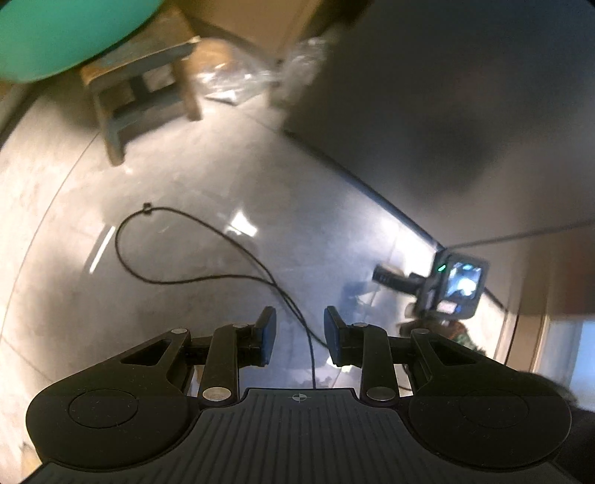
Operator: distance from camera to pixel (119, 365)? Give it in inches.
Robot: I'd estimate 2.4 in.
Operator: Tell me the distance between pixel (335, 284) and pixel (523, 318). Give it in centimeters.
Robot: ~80.3 cm
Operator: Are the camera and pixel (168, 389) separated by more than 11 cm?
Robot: no
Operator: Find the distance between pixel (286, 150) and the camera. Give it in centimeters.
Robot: Its depth is about 49.1 cm.
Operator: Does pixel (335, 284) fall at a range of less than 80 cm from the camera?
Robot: yes
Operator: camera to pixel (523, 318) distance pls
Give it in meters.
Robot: Close to 0.722 m.
